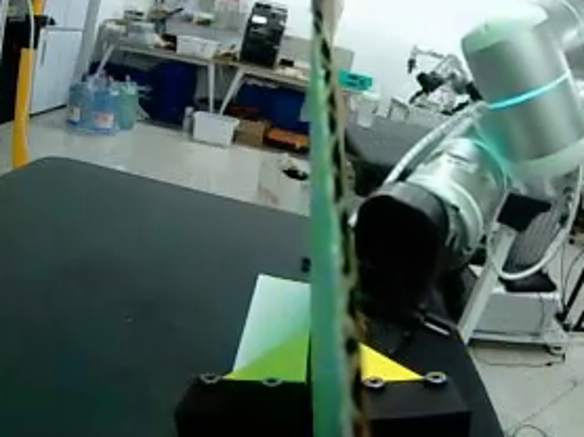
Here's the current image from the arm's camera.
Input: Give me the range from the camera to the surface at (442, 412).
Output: Somewhere near 0.072 m.
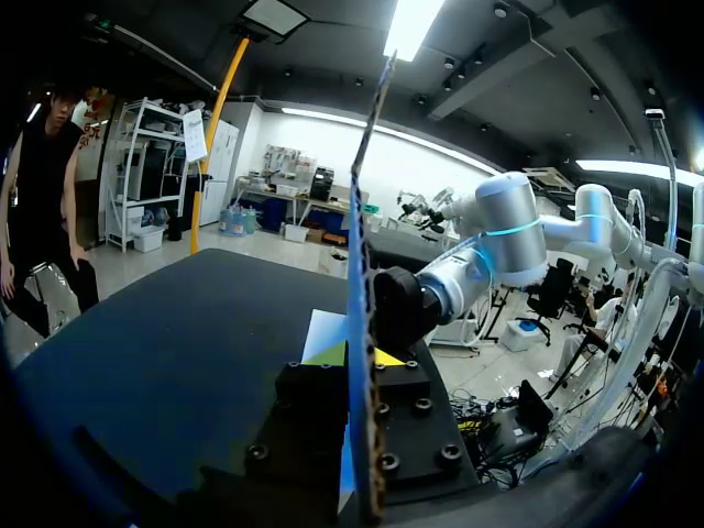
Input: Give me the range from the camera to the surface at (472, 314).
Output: Somewhere near 1.795 m.
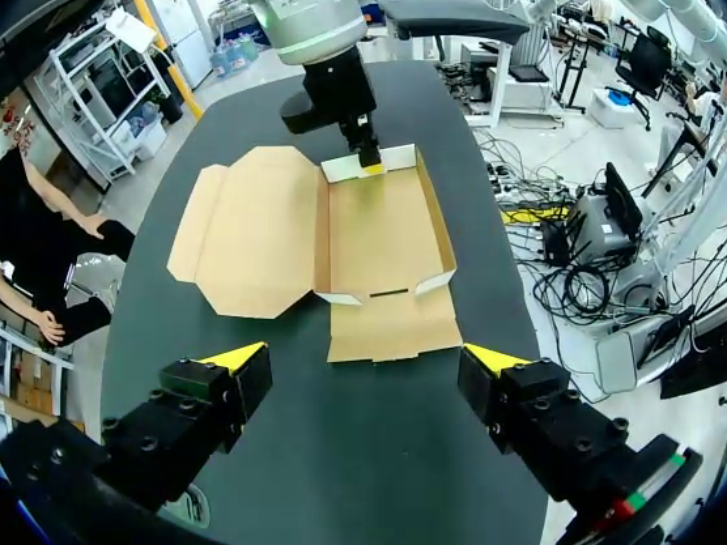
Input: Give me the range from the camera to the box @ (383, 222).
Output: Somewhere near 0.355 m.
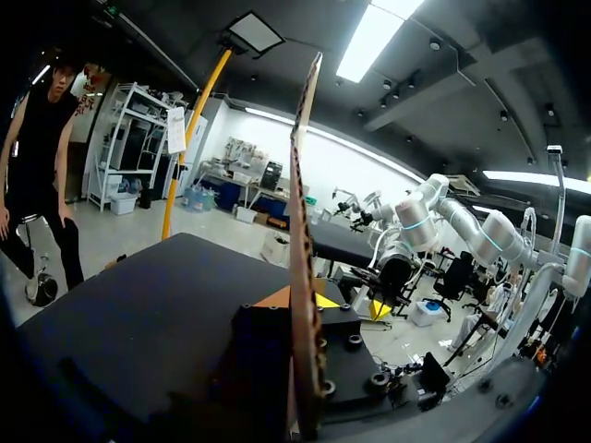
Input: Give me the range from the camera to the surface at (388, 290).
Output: Somewhere near 0.383 m.
